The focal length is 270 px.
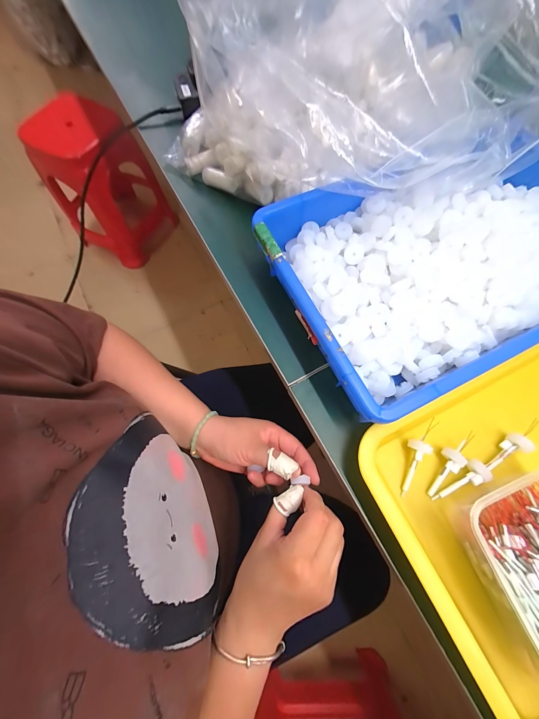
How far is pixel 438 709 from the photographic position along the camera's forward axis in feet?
2.466

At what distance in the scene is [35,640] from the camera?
167 mm

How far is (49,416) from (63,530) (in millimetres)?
81

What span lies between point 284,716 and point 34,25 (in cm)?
289.8

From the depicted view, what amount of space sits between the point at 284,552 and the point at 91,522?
0.153 m

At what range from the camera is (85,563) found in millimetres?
194

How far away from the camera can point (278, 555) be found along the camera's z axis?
22.9 cm

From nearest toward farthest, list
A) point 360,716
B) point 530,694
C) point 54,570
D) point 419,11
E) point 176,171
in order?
point 54,570
point 530,694
point 419,11
point 176,171
point 360,716

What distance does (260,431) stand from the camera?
1.050 feet

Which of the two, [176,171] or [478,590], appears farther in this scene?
[176,171]

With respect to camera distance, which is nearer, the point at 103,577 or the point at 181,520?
the point at 103,577

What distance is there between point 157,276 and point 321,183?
1014 mm

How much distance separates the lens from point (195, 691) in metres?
0.209

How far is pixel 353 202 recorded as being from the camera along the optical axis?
0.319m

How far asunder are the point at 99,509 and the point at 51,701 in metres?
0.098

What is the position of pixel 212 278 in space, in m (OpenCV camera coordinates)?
(-0.247, -0.349, 1.175)

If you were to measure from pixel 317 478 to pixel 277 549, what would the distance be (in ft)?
0.269

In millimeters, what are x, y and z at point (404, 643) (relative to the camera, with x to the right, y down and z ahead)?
(380, 798, 766)

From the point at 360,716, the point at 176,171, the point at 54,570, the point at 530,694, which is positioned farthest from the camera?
the point at 360,716

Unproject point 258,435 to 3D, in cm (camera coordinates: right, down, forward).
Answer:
(-1.2, 8.8, 31.5)

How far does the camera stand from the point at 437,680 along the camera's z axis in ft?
2.399

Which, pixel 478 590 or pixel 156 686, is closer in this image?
pixel 156 686

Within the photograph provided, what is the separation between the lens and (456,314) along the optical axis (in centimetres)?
26.7
